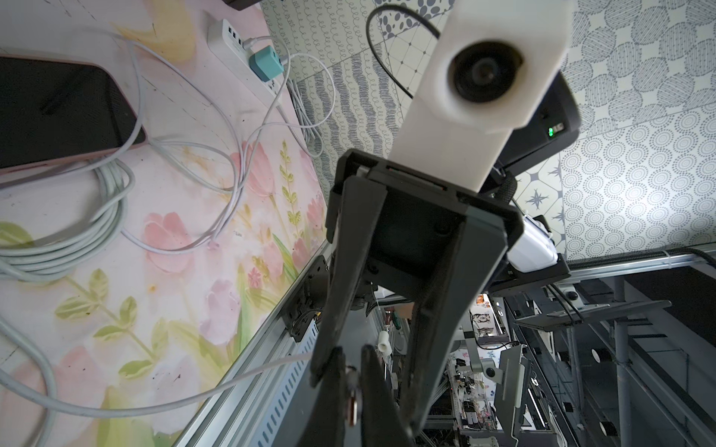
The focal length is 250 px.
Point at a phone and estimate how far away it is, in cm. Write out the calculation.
Location: (68, 118)
Edge pixels: (68, 61), (68, 162)
Apparent span = 162 - 61 = 101 px
Physical span: about 8.6 cm
Depth = focal length * physical span / apparent span = 250 * 8.6 / 101 = 21.3 cm
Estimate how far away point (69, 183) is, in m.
0.215
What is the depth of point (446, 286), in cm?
10.0
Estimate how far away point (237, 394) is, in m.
0.325
